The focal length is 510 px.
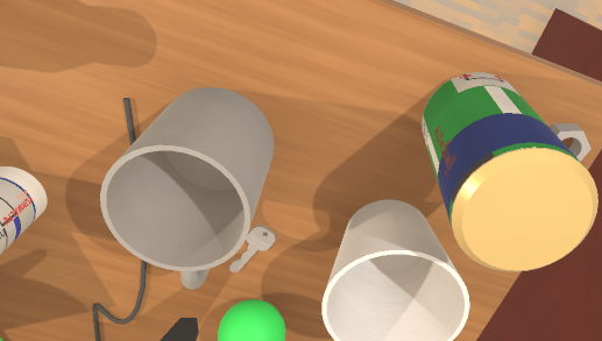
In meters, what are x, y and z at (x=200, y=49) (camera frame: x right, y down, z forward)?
(-0.061, -0.075, 0.324)

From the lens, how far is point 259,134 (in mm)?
316

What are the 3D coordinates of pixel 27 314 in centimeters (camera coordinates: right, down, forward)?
(-22.1, 11.8, 44.0)

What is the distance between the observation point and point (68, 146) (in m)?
0.36

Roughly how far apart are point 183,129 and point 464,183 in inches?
5.70

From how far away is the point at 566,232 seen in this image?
8.68 inches

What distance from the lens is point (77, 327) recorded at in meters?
0.44

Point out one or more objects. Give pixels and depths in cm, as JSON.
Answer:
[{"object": "can", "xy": [505, 176], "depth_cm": 21.1}, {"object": "nut", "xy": [578, 135], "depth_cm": 31.1}, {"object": "cup", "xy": [392, 288], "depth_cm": 37.0}, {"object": "key", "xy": [254, 246], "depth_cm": 38.6}, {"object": "mug", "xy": [186, 190], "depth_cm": 35.4}, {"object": "ball", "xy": [252, 334], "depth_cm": 37.1}]

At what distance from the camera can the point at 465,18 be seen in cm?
116.8

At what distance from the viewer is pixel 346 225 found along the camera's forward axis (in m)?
0.37

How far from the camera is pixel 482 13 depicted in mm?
1159

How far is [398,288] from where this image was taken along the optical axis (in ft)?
1.21
